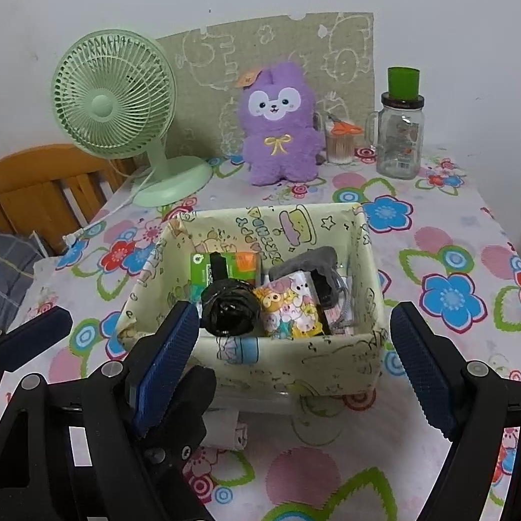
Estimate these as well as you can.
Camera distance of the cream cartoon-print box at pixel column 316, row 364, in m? 0.188 m
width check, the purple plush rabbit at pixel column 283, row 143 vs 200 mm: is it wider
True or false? False
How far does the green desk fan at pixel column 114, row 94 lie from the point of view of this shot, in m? 0.351 m
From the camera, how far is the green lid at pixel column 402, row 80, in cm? 41.4 cm
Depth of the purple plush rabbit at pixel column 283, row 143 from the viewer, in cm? 49.1 cm
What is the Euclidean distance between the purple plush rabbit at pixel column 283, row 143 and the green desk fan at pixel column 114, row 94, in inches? 11.0 in
